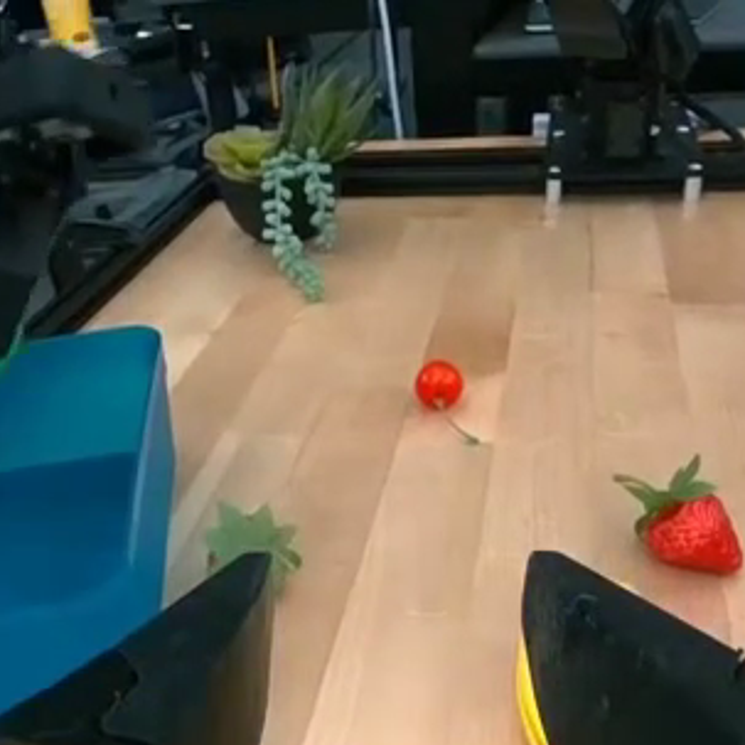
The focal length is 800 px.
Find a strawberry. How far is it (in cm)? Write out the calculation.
Pixel: (682, 527)
Endpoints: (639, 538), (721, 504)
Span in the image = √((721 - 639)² + (538 - 504)²) = 89 px
Physical span ≈ 3.2 cm
Depth = focal length · physical span / span in the image = 800 · 3.2 / 89 = 28.8 cm
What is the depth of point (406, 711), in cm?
26.7
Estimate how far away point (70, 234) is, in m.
0.612
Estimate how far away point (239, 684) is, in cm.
8.2
